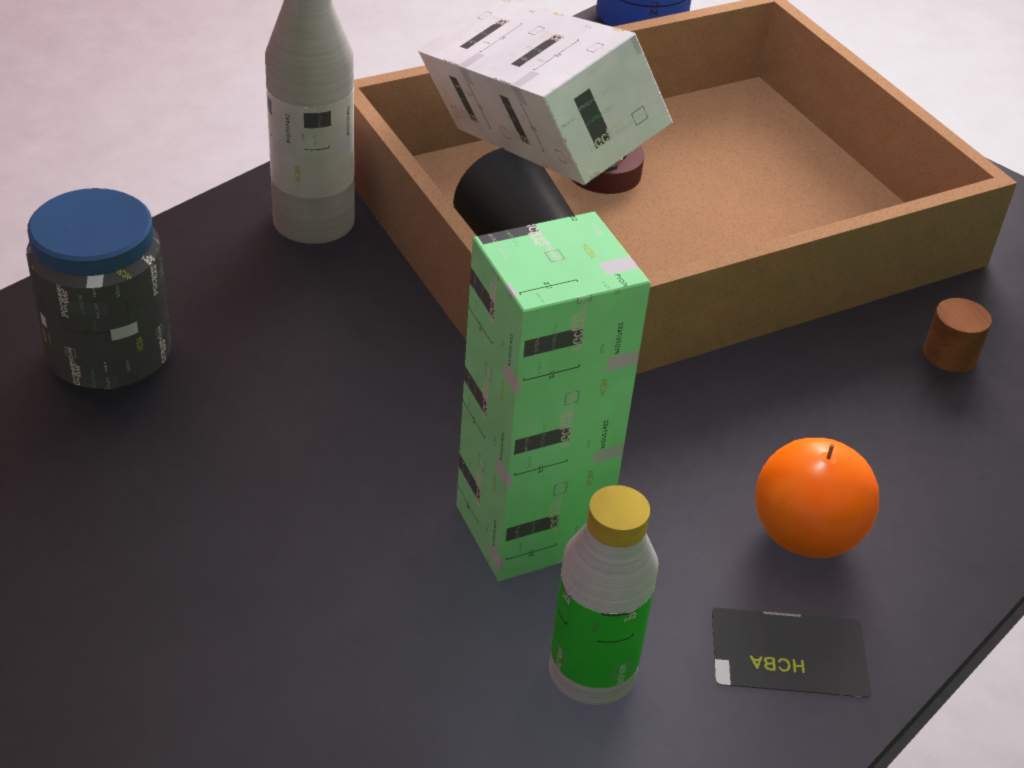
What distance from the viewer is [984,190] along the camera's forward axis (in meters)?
1.07

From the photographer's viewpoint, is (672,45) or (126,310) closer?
(126,310)

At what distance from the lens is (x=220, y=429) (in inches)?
37.21

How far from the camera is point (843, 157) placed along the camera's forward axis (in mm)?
1220

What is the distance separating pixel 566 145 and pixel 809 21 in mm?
382

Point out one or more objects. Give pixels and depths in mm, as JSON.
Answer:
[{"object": "cylinder", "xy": [957, 334], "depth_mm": 1013}]

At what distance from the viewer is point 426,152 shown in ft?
3.88

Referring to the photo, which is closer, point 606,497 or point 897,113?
point 606,497

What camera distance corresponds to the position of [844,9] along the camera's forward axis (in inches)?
110.64

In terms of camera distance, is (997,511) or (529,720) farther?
(997,511)

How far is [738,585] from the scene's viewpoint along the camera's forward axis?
87.8 cm

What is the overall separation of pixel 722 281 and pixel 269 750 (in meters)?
0.43

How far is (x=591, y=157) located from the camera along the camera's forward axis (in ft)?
3.16

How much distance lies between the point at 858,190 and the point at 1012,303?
15.9 centimetres

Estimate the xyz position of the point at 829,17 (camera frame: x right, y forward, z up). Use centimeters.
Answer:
(58.8, 278.3, 67.9)

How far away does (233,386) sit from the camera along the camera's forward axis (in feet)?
3.20

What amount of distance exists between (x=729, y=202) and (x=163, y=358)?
0.45 m

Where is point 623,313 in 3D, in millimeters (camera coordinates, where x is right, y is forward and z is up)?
(57, 762, 36)
